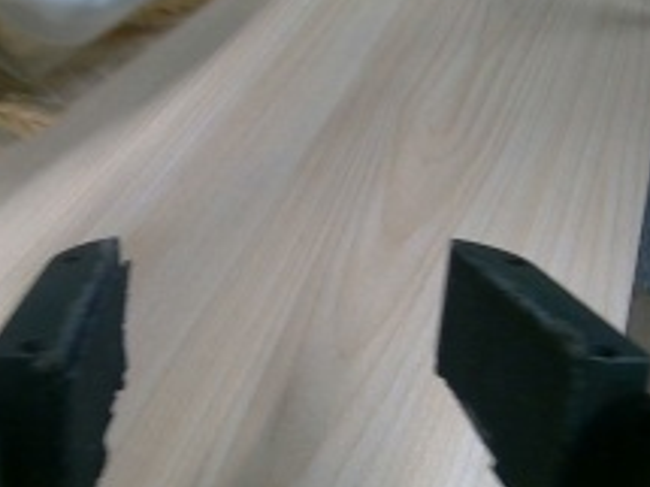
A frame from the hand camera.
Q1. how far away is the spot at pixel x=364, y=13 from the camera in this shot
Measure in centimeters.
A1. 26.7 cm

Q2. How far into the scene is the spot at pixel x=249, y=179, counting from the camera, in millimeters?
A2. 201 mm

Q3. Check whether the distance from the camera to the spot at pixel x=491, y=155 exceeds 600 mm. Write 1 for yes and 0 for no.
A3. 0

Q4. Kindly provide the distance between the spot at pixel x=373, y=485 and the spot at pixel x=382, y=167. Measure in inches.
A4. 4.0 in

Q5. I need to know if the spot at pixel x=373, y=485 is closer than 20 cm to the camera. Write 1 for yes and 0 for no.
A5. 1

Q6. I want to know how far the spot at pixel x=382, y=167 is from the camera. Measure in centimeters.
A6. 21.6 cm

